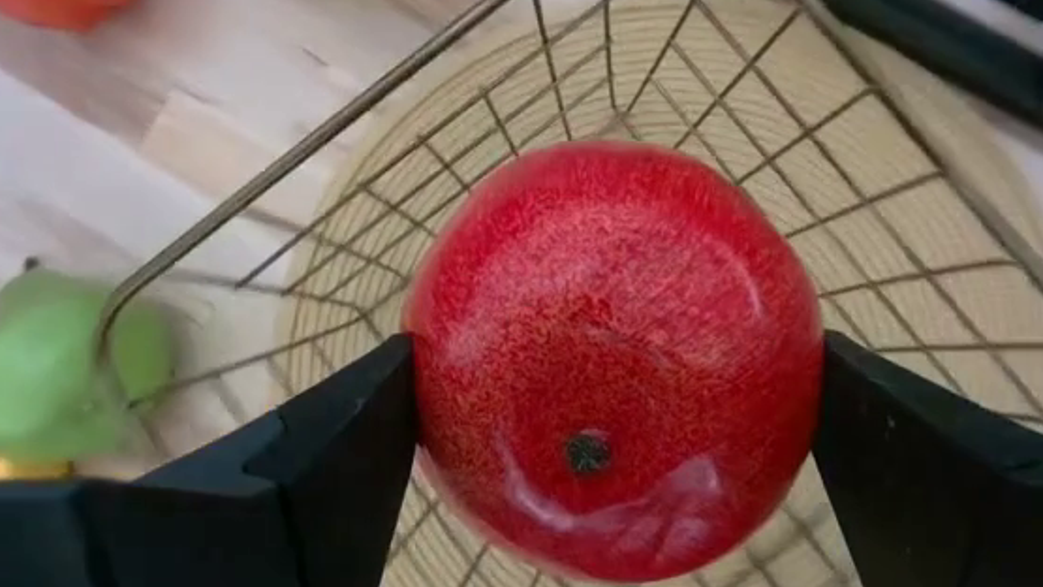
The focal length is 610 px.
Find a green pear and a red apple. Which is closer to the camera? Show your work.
Green pear: at (36, 412), depth ≈ 23.1 cm
Red apple: at (613, 313), depth ≈ 8.6 cm
Depths: 8.6 < 23.1
Answer: red apple
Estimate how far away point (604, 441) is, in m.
0.086
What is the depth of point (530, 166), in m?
0.099
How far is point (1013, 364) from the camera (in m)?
0.270
